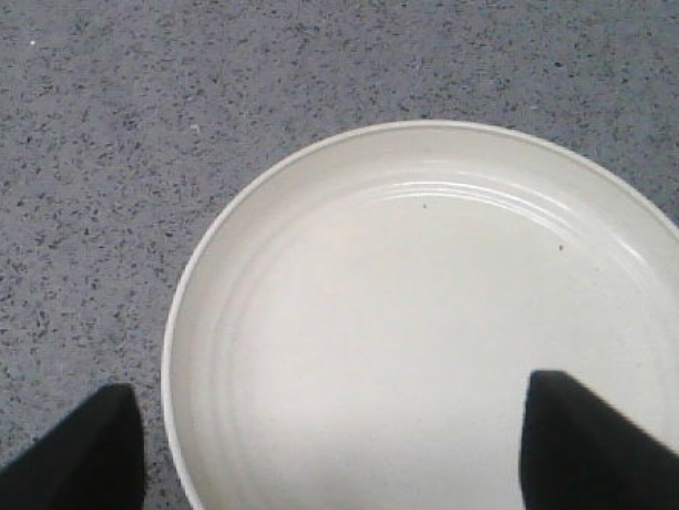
### Depth to the surface at 656,219, please. I need it in millimetres. Format: JSON
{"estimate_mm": 287}

### Find the distance between the surface at 72,311 and the camera. I need it in millimetres. Format: JSON
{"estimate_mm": 294}

### need distance the surface at 155,48 to the surface at 578,343
I need it in millimetres. Format: JSON
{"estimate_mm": 237}

### What is the distance between the camera and the surface at 45,397? I need it in millimetres. Format: JSON
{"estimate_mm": 277}

